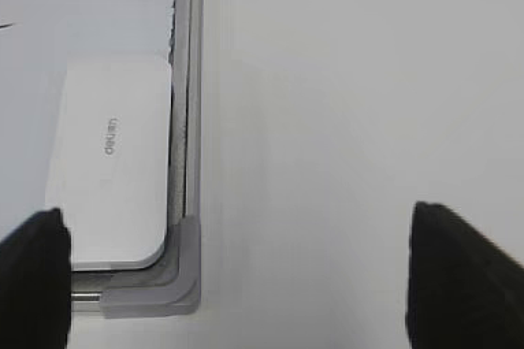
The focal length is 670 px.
How wide does the hand have to open to take the eraser at <112, 158>? [mm] Roughly is fine.
Answer:
about 62 mm
what is distance of the eraser at <112, 158> to the camera
[mm] Roughly is fine.
Answer:
about 351 mm
